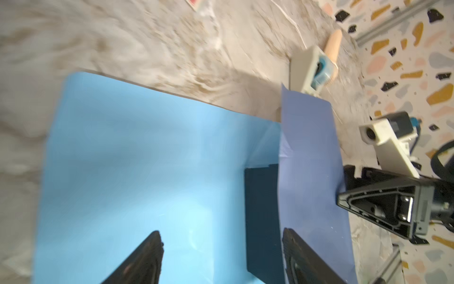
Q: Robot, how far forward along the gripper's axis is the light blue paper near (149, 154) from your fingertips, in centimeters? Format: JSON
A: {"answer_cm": 8.5}
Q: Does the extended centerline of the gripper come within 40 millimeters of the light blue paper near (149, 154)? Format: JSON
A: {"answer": false}
